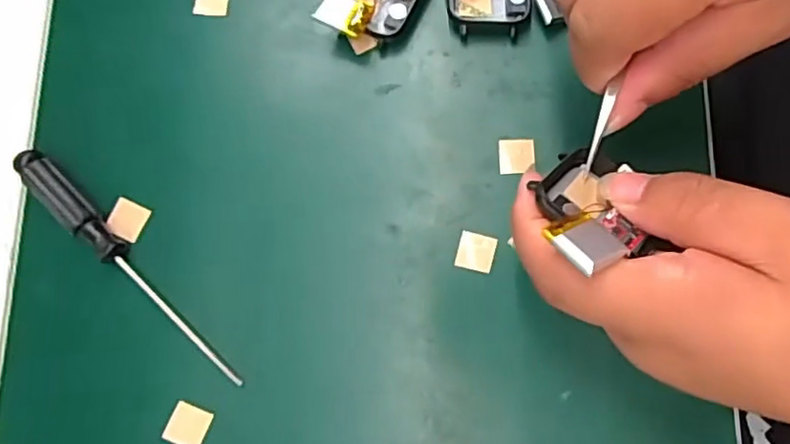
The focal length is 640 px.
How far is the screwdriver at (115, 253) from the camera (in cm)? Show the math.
Edges: (20, 153), (239, 388)
Physical size across the line of sight: about 13.2 cm
Size in pixels = sqrt((239 - 20)^2 + (388 - 153)^2) = 321 px
Depth = focal length * physical size / size in pixels = 640 * 13.2 / 321 = 26.3 cm
